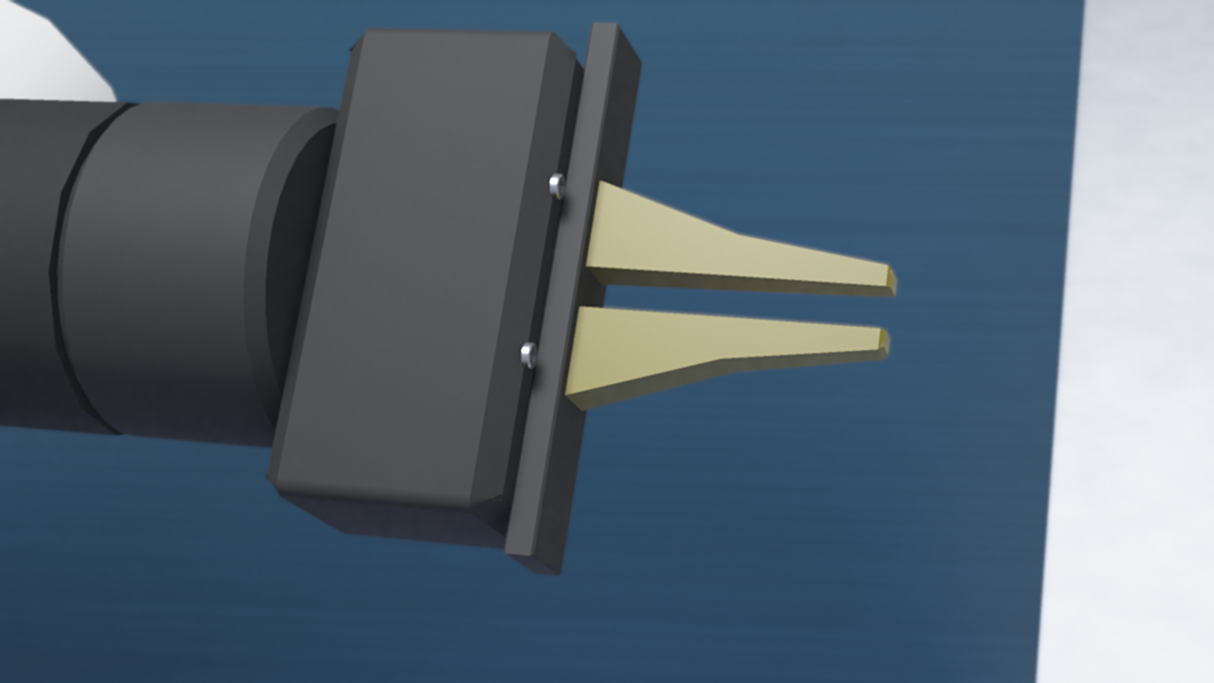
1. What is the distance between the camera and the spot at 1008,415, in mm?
I'd say 750mm.
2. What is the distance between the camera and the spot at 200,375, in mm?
I'd say 423mm.
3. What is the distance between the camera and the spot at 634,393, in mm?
I'd say 423mm.
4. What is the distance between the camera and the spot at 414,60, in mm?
I'd say 435mm.
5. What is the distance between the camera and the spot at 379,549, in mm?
I'd say 809mm.
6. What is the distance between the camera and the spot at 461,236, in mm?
I'd say 420mm.
